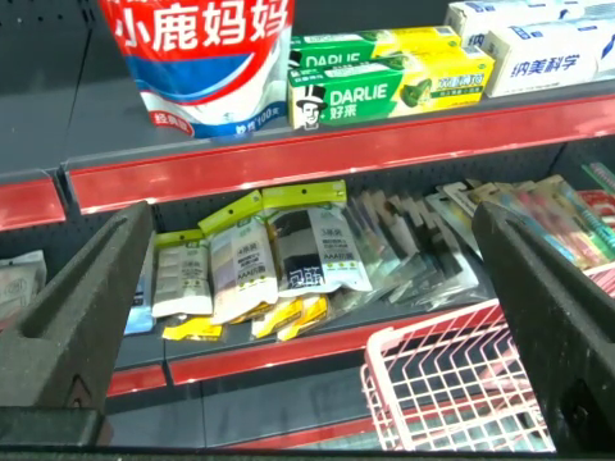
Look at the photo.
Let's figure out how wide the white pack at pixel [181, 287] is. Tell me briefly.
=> I'd estimate 0.08 meters.
